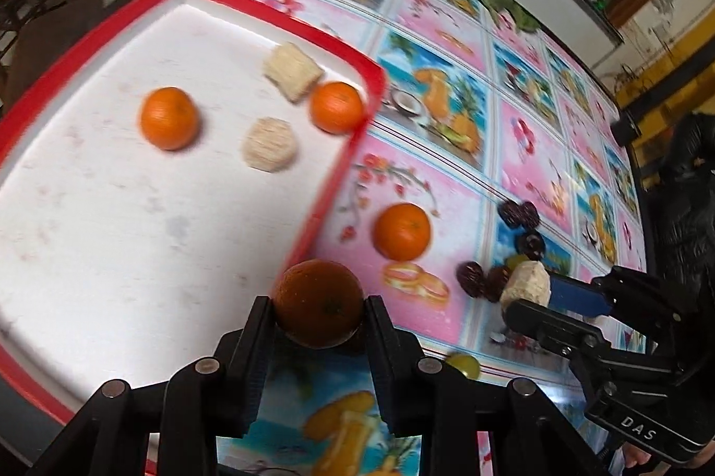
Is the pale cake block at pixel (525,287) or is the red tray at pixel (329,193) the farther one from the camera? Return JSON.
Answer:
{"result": "red tray"}
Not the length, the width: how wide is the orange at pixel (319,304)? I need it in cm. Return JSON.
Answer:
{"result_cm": 3}
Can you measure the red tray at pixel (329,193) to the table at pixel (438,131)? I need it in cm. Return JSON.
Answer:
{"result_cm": 14}
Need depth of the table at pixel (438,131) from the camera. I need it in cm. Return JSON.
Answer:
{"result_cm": 26}
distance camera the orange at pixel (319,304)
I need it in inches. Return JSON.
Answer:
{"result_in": 4}
